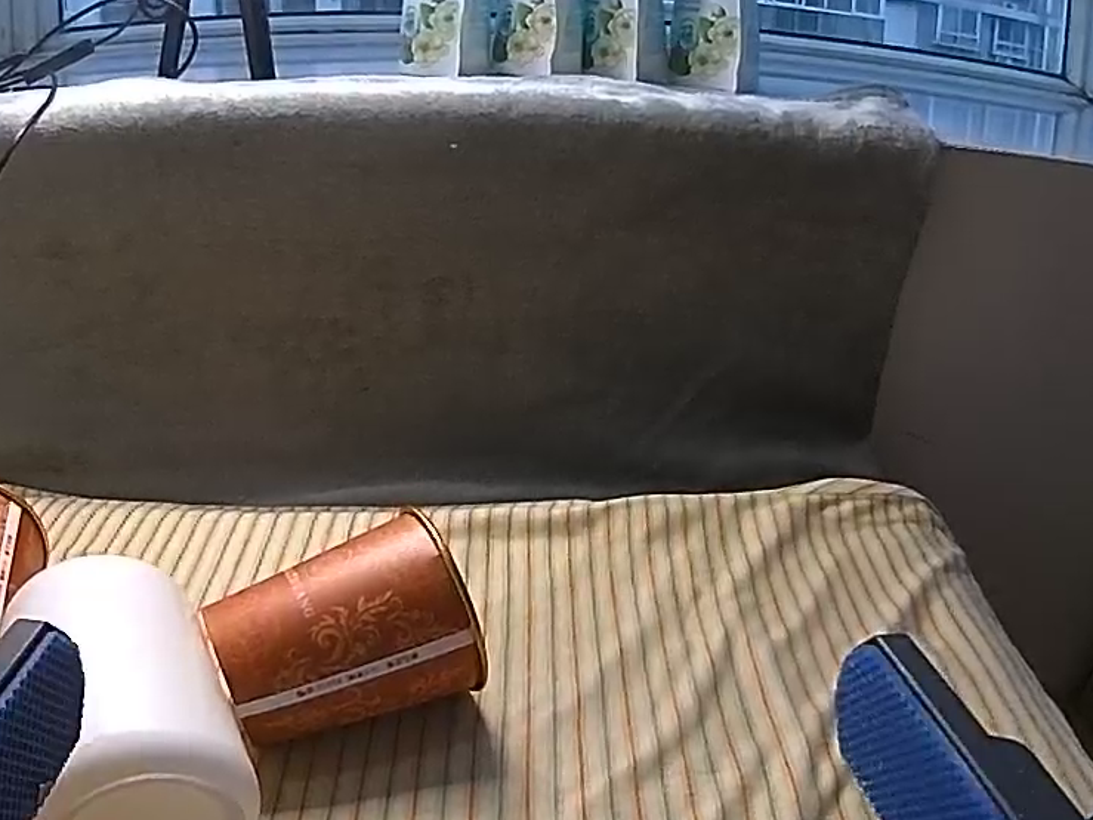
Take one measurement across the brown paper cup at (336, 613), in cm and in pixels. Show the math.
Physical span ≈ 5.7 cm
Edges: (315, 557), (376, 715)
Span in pixels = √((376 − 315)² + (715 − 557)²) = 169 px
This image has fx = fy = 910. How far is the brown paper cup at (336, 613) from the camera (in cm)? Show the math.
Distance = focal length × physical span ÷ span in pixels = 910 × 5.7 ÷ 169 = 30.7 cm
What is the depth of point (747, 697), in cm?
31.2
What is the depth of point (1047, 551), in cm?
53.0
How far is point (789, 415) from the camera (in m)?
0.489
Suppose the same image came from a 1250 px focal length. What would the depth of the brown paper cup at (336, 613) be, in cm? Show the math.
Distance = focal length × physical span ÷ span in pixels = 1250 × 5.7 ÷ 169 = 42.2 cm
